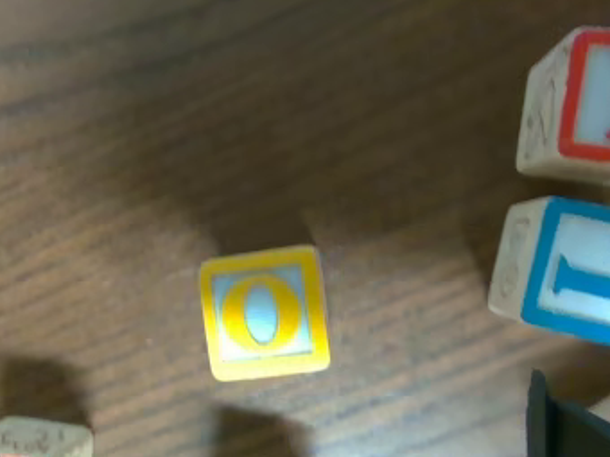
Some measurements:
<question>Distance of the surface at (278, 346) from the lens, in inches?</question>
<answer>5.5 inches</answer>
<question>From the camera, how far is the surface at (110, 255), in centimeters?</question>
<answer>17.4 centimeters</answer>
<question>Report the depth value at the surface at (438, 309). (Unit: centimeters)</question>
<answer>16.9 centimeters</answer>
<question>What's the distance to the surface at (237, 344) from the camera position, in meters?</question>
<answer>0.140 meters</answer>
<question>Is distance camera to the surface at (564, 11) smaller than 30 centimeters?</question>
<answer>yes</answer>
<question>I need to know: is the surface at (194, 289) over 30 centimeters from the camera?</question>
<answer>no</answer>
